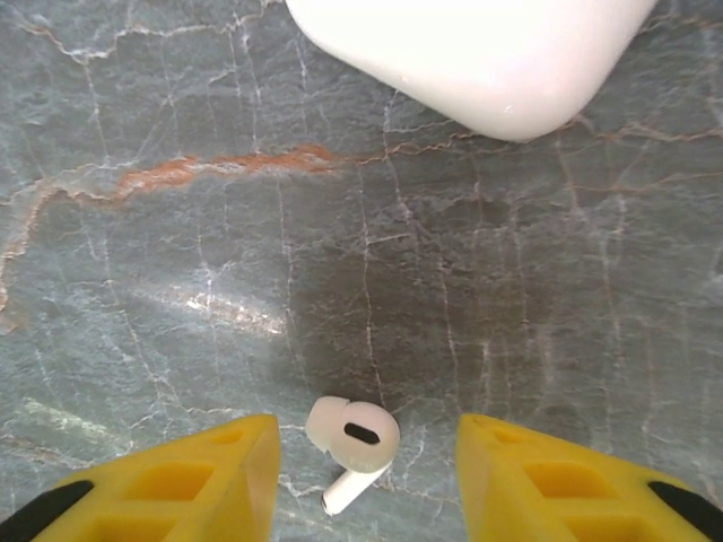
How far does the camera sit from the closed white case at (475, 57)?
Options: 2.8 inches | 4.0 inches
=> 2.8 inches
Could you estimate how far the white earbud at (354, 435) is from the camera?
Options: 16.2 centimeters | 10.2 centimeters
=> 10.2 centimeters
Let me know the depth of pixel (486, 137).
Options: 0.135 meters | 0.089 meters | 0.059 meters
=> 0.089 meters
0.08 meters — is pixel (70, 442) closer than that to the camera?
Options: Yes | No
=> No
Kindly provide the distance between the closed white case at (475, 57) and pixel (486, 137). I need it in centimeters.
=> 2.1 centimeters
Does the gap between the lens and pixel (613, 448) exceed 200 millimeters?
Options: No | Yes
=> No
